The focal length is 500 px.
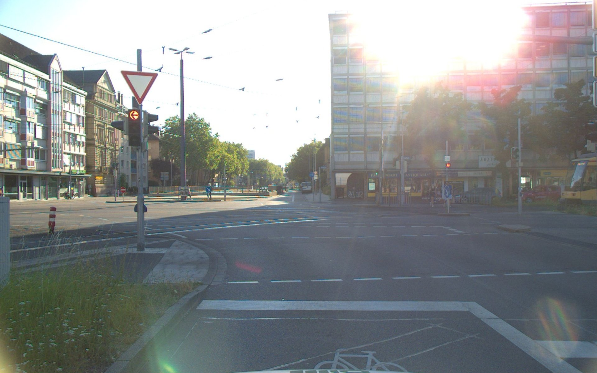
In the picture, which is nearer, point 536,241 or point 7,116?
point 536,241

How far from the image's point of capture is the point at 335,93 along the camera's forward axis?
5541 cm

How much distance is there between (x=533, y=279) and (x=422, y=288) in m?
2.20

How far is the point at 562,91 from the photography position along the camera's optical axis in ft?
160

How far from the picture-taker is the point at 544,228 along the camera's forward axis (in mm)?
17312

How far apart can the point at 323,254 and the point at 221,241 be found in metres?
3.79

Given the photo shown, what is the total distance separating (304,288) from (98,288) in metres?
3.22

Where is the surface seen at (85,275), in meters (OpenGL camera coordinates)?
(-2.30, -0.92, -5.30)

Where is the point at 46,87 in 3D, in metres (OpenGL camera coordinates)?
(-35.34, 12.61, -68.94)

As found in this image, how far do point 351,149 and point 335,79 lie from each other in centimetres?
756

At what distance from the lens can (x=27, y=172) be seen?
205 feet

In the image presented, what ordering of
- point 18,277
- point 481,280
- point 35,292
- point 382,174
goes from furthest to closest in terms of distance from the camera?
point 382,174 > point 481,280 > point 35,292 > point 18,277

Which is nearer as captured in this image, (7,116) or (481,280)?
(481,280)

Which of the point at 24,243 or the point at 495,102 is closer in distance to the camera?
the point at 24,243

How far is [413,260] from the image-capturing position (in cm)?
1043

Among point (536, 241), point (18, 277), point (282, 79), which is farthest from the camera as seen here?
point (282, 79)

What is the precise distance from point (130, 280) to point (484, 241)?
33.6 feet

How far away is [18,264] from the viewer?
5.93 meters

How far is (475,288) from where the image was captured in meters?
7.61

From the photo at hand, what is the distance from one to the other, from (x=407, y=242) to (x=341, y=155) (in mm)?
41991

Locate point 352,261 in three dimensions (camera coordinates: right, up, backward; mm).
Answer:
(1011, -1523, -10307)

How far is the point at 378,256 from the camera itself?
1087cm

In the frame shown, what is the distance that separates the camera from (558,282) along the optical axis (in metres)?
8.11
